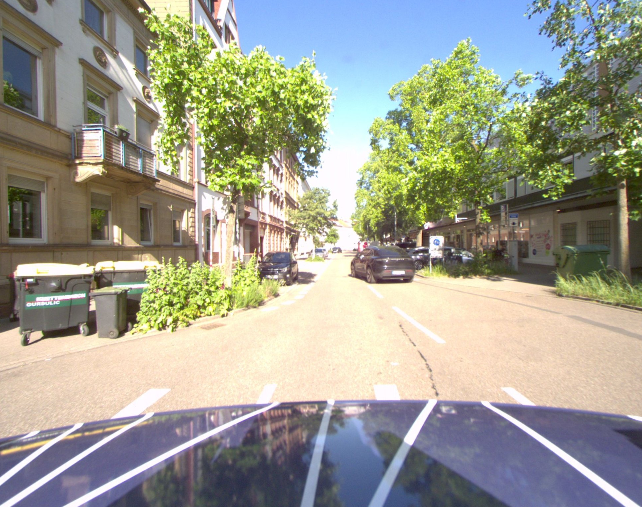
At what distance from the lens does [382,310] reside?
8.10m

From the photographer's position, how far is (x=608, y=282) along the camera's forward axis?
27.9 ft

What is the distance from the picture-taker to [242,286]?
8742 mm

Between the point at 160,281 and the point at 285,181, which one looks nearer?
the point at 160,281

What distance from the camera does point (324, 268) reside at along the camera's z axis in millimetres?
24355

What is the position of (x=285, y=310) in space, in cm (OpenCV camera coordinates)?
(-96, 160, 850)

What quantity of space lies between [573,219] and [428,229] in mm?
22264

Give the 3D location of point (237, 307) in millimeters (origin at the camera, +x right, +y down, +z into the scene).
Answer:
(-2123, 1394, 7870)

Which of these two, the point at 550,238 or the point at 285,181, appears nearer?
the point at 550,238

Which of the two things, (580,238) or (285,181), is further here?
(285,181)

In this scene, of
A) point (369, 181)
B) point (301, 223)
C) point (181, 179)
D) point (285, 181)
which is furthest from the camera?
point (369, 181)

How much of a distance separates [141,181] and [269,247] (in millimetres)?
20919

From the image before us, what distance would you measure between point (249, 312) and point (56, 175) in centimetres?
653

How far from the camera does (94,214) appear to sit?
36.3 ft

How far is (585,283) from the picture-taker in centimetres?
965

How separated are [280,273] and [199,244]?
21.0 feet

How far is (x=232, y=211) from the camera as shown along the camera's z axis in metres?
8.70

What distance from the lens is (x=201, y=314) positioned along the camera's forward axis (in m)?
7.06

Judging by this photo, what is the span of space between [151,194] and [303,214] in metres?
20.8

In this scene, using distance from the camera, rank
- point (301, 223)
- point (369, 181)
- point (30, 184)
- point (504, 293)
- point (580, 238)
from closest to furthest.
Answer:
point (30, 184)
point (504, 293)
point (580, 238)
point (301, 223)
point (369, 181)

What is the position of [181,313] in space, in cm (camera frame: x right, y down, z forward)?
(-304, 131, 673)

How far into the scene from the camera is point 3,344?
5.79 m

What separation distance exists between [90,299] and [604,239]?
871 inches
